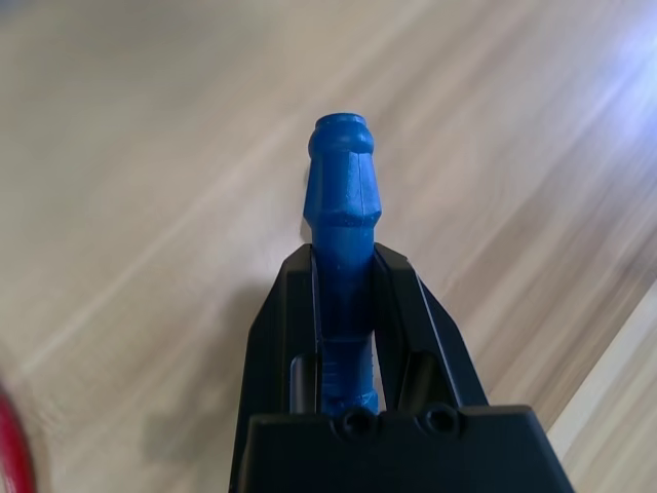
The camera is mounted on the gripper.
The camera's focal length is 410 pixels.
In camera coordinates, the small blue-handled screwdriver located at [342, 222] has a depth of 112 millimeters.
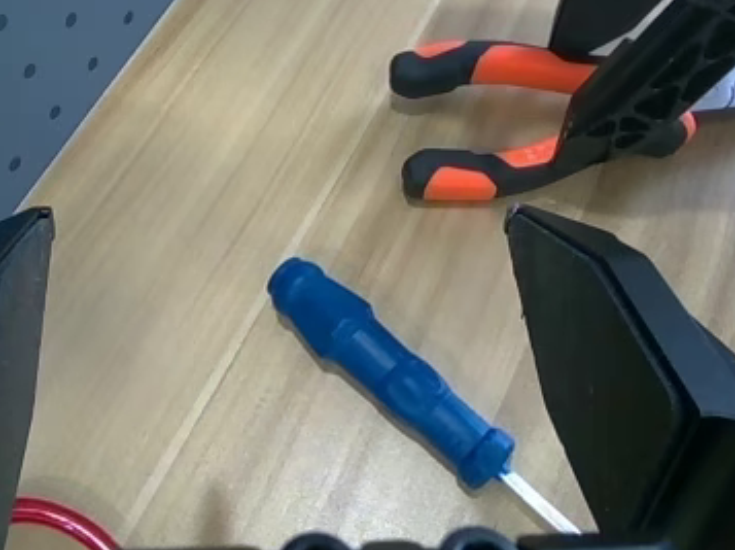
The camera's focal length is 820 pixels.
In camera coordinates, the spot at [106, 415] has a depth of 263 millimeters.
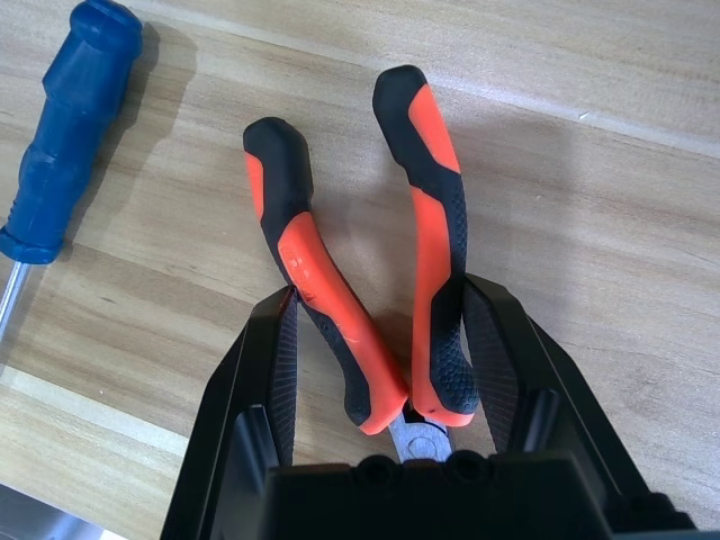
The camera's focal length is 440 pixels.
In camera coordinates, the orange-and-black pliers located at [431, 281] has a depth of 125 millimeters.
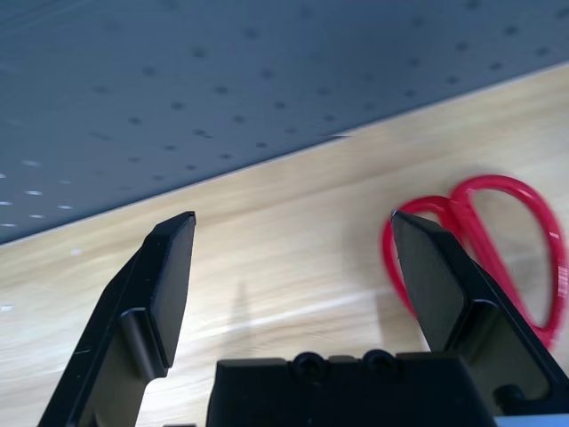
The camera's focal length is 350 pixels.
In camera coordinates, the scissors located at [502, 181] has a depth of 188 millimeters.
